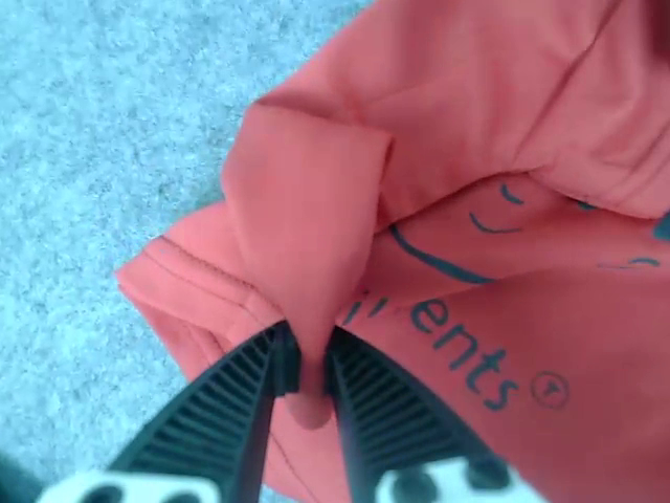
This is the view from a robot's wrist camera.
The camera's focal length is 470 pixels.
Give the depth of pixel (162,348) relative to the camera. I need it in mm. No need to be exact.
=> 185
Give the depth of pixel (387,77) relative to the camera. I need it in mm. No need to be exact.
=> 145
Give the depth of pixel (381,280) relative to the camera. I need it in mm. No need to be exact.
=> 151
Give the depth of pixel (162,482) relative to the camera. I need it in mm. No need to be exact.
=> 74
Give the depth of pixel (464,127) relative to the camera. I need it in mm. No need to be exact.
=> 144
